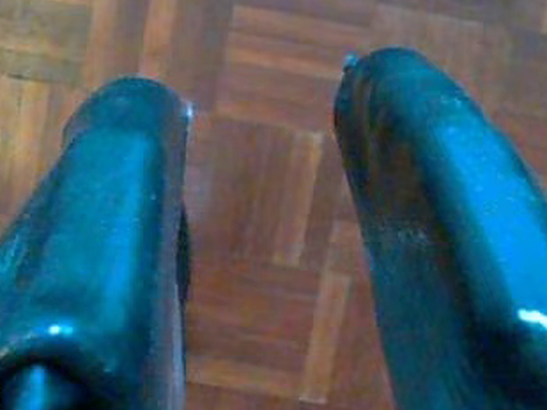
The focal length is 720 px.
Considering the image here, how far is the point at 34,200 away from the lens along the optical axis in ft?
0.224

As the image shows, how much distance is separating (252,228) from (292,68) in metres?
0.161

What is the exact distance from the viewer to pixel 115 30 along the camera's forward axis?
2.158ft

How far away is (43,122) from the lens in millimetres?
665

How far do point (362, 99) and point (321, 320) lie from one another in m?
0.642

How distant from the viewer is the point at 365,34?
67.4cm

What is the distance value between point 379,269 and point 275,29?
609 mm

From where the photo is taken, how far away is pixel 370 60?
91 mm

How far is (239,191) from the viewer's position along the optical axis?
68.9 centimetres

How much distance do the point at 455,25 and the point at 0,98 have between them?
17.36 inches

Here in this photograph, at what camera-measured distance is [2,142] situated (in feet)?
2.181

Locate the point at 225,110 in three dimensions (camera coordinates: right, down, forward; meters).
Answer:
(-0.046, -0.091, 0.675)

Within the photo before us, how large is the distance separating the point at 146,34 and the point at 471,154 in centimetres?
62.9

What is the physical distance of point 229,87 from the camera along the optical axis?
2.206 ft

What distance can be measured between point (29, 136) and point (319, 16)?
0.299 meters

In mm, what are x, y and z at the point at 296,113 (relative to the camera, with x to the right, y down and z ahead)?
(22, -88, 682)

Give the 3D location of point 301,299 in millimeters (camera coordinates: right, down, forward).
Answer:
(28, 94, 711)

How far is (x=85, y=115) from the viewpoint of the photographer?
0.077 metres
